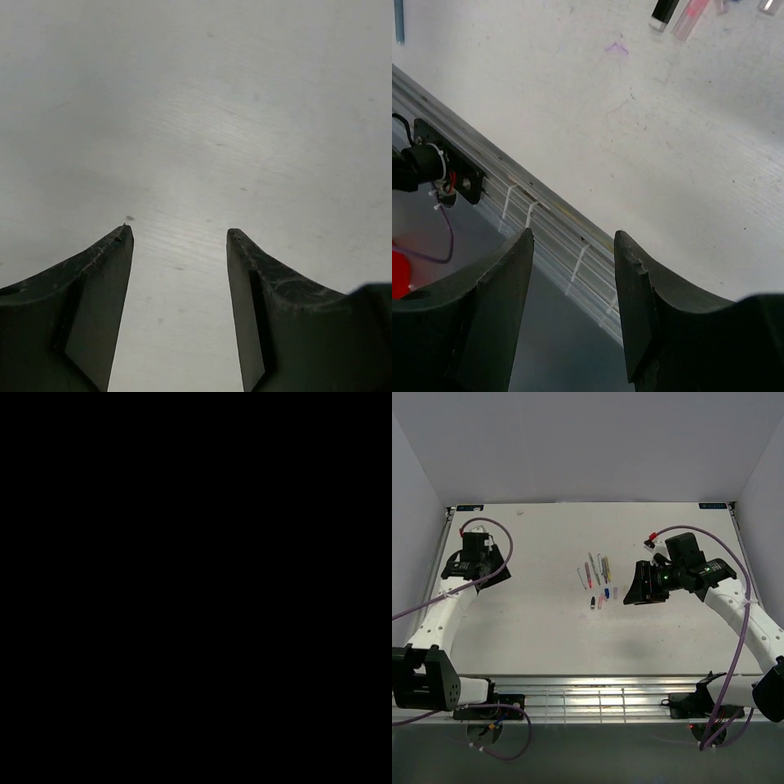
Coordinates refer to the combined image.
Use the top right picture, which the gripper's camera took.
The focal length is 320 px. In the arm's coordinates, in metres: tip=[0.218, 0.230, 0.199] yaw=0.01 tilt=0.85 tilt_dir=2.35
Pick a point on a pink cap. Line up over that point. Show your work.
Pink cap: at (690, 16)
Where the gripper would land: (707, 169)
Offset right in the picture ≈ -0.028 m
Offset up in the picture ≈ 0.125 m
Picture right, in the arm's axes = (cos(yaw), sin(yaw)) = (cos(0.01), sin(0.01)) = (1.000, 0.010)
Picture up, in the arm's axes = (-sin(yaw), cos(yaw)) = (-0.010, 1.000)
Move = offset right × picture right + offset up × picture up = -0.028 × (1.000, 0.010) + 0.125 × (-0.010, 1.000) = (-0.029, 0.125) m
Goal = tip + move = (0.218, 0.230) + (-0.029, 0.125) = (0.189, 0.355) m
Distance to move = √((-0.029)² + 0.125²) = 0.128 m
Already lined up (within 0.02 m)? 0.128 ≥ 0.02, so no
